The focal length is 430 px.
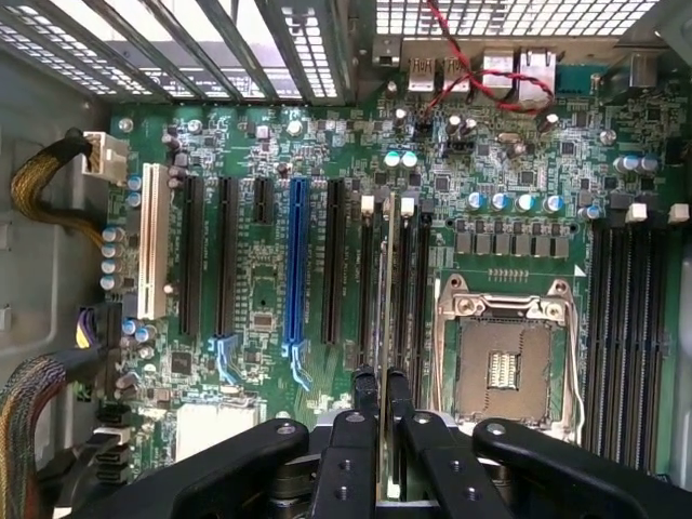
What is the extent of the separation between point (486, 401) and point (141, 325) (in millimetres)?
199

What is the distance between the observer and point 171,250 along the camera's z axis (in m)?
0.244

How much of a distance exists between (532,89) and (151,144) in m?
0.207

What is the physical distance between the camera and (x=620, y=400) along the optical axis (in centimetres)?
22.8

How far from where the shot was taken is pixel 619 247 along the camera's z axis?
8.75 inches

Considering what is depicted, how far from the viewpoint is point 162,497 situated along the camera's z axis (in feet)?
0.245

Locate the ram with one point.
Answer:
(384,283)

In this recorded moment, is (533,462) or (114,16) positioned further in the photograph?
(114,16)

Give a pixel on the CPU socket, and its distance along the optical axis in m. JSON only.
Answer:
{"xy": [503, 358], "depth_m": 0.231}

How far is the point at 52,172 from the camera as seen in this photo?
18.3 centimetres

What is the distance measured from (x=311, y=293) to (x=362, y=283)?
29 millimetres

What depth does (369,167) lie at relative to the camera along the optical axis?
0.778ft

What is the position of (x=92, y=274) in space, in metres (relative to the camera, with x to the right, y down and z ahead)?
(-0.146, 0.006, 0.243)

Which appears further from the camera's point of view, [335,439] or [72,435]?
[72,435]

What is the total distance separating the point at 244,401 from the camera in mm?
243

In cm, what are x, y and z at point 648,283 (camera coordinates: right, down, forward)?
(16.2, 1.0, 22.6)

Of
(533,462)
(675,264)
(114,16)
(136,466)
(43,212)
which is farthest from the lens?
(136,466)

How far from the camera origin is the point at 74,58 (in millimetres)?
191

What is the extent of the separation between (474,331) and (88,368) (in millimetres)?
190
